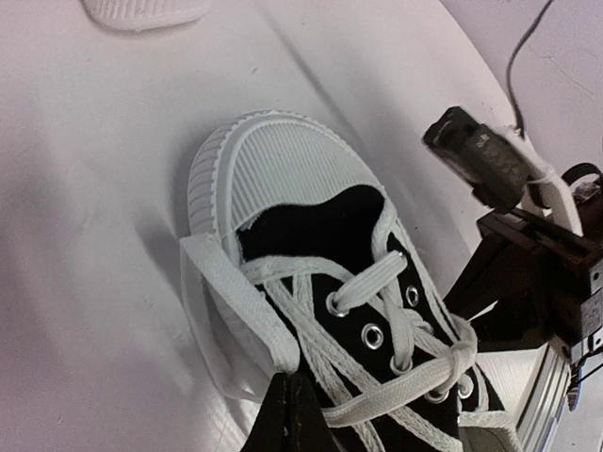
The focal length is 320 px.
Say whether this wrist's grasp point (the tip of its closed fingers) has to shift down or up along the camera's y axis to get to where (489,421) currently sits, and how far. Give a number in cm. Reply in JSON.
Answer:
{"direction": "down", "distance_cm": 2.8}

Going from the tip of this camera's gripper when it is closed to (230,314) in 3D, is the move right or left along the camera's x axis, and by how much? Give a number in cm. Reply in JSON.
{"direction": "left", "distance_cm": 2.1}

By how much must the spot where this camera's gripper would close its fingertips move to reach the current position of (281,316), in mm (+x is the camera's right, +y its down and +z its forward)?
(-4, -22, 2)

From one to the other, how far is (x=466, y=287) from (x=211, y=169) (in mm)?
145

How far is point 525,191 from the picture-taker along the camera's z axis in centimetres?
14.0

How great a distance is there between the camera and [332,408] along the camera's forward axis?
8.5cm

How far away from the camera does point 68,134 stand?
0.116 meters

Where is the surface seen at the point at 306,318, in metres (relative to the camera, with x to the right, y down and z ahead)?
(0.004, 0.030, 0.094)

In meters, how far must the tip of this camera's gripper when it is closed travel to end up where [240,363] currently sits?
0.027

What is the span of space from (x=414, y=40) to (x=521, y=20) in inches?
11.69

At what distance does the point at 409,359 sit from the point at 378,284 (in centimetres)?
2.8

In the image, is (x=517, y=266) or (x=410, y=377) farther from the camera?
(x=517, y=266)

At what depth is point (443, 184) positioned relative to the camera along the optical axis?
0.781ft

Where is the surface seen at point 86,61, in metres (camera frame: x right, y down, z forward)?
(-0.106, -0.081, 0.127)

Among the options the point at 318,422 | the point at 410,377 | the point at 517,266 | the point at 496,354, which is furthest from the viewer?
the point at 496,354

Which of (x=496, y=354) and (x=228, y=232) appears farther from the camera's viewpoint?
(x=496, y=354)

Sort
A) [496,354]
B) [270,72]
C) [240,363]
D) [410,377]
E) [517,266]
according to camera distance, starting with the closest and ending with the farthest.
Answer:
1. [410,377]
2. [240,363]
3. [517,266]
4. [270,72]
5. [496,354]

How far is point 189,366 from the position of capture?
11.6cm

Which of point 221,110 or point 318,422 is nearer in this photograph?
point 318,422

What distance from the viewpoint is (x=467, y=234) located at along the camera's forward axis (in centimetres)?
23.7

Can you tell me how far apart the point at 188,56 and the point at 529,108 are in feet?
1.846

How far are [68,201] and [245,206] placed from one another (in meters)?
0.077

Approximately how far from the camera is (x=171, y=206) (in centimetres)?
13.2

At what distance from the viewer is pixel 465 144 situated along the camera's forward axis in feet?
0.396

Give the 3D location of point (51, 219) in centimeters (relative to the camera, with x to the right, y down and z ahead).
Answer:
(-9.8, 0.0, 10.4)

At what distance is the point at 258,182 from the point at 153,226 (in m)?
0.052

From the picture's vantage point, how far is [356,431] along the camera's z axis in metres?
0.083
